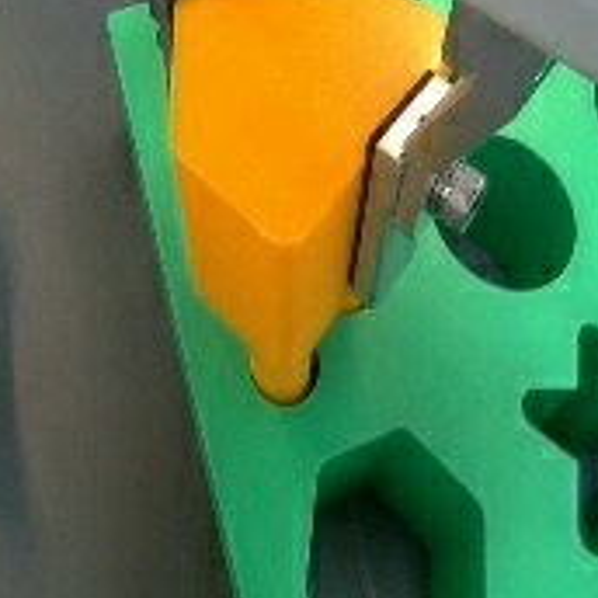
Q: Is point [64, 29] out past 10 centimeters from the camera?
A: Yes.
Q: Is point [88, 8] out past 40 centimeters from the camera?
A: No.
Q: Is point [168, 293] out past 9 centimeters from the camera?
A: Yes.
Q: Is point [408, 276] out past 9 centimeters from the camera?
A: Yes.
